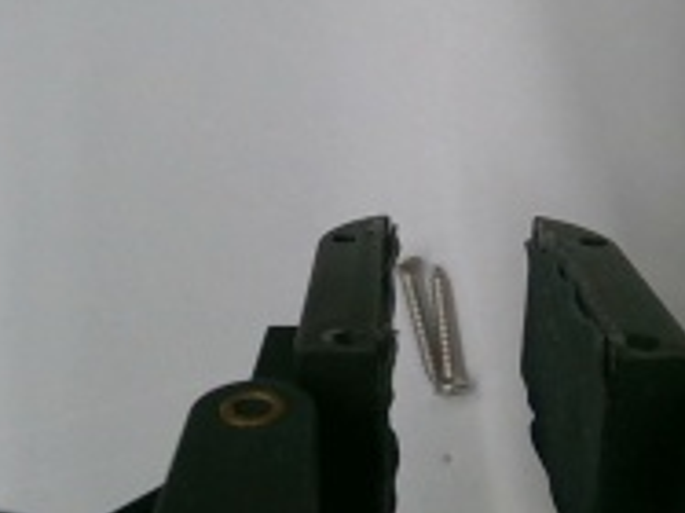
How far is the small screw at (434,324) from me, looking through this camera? It's about 15.3 cm away.
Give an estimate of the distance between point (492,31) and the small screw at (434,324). ~6.4 cm
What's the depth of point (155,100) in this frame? Its depth is about 18.0 cm.
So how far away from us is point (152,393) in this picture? 16.4 cm.
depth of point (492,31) Maybe 16.6 cm.
